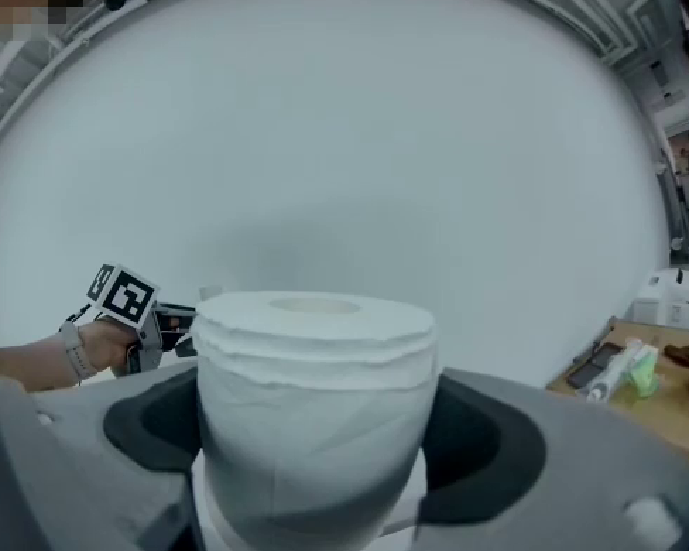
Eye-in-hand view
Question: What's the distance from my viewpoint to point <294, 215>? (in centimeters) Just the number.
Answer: 40.8

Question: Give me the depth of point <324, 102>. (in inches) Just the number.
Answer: 16.3

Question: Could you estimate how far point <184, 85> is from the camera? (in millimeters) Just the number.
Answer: 345

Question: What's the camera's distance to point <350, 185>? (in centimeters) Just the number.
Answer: 42.6

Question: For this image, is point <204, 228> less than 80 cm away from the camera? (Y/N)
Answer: Y

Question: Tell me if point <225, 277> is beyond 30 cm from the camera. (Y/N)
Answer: Y

